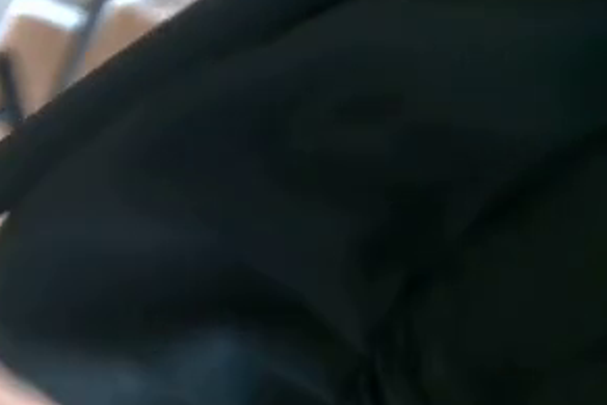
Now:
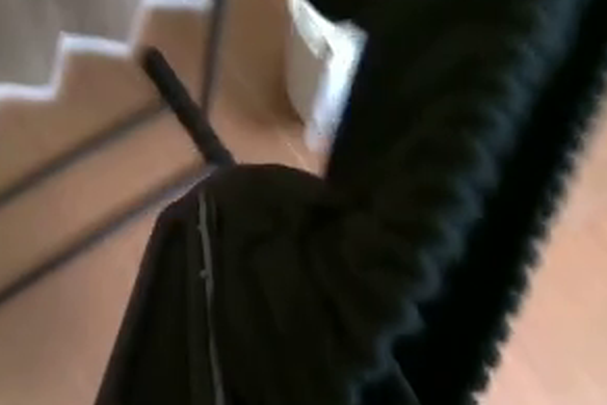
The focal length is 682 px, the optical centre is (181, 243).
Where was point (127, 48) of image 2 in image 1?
out of view
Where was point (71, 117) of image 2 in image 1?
out of view
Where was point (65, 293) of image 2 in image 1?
out of view
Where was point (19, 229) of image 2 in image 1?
out of view
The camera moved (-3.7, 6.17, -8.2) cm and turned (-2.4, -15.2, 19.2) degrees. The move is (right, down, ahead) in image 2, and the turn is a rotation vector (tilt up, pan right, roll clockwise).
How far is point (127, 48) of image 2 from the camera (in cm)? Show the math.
In image 1: out of view, so can't triangulate
Depth ≈ 137.8 cm
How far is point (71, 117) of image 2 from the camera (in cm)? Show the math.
In image 1: out of view, so can't triangulate
Depth ≈ 134.5 cm
